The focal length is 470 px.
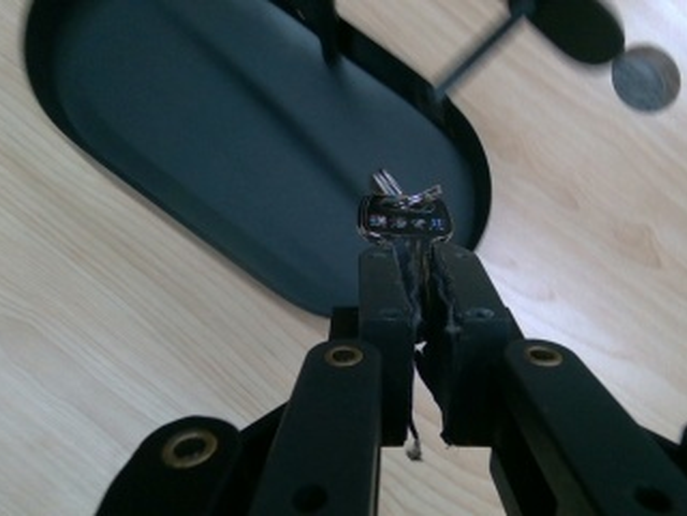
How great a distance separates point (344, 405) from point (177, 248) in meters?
0.255

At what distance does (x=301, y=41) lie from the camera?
0.992ft

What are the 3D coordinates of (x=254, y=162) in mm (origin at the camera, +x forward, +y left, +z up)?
(297, 55, 60)

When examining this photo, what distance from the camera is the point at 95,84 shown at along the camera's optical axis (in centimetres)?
30.2

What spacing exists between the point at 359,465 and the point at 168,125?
292 mm

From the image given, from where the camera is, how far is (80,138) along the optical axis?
0.299m

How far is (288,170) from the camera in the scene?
296mm

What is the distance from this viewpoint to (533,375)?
6.5cm

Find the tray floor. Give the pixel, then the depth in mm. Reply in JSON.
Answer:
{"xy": [245, 138], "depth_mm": 298}

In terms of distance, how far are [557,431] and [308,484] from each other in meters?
0.030

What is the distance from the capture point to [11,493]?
0.919ft

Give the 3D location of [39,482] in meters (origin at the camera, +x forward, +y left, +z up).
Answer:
(0.281, 0.174, -0.129)

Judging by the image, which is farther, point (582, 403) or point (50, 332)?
point (50, 332)

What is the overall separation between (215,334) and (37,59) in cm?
20.5

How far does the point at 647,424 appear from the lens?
0.928 ft

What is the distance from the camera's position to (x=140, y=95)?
0.990ft

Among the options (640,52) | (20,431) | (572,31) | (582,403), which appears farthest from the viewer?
(640,52)

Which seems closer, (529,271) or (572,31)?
(572,31)
